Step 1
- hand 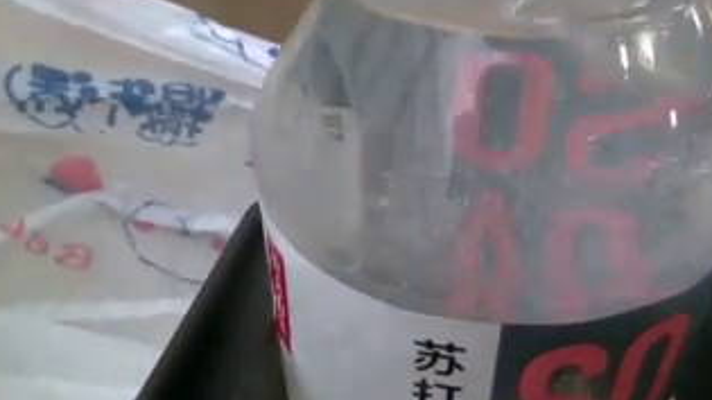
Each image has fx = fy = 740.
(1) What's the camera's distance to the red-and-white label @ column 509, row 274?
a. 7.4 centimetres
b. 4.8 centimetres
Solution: a
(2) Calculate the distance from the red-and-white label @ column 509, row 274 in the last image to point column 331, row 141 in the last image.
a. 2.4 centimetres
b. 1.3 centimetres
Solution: a
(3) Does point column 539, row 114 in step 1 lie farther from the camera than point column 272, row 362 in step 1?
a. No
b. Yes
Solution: a
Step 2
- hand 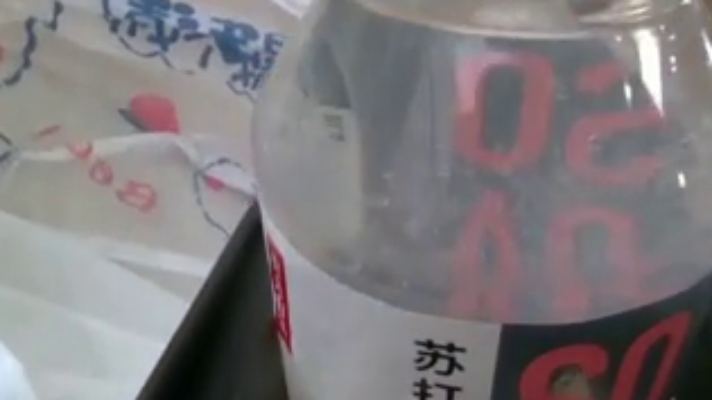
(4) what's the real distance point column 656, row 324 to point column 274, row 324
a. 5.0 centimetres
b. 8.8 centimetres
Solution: a
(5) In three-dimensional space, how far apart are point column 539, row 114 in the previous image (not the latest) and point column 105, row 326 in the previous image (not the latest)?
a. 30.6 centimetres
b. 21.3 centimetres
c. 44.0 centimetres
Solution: a
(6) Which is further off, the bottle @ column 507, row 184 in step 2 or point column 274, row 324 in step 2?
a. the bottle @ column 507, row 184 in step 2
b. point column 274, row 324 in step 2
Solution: b
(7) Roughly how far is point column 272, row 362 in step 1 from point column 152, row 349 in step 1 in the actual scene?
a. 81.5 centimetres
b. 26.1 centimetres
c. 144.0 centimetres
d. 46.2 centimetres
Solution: b
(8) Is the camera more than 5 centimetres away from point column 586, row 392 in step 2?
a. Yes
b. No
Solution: a
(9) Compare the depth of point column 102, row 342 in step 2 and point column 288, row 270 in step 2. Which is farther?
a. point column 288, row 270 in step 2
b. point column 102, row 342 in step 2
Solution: b
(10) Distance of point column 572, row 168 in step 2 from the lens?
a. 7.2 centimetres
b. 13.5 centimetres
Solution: a
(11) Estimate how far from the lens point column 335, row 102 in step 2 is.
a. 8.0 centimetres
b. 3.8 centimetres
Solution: a
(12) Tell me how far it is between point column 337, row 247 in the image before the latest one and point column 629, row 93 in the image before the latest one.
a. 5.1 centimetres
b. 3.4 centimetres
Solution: b
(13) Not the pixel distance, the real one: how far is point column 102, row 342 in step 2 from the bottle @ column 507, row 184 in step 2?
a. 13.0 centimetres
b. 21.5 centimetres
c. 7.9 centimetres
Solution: b
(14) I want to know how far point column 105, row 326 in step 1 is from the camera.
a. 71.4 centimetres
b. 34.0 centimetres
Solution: b
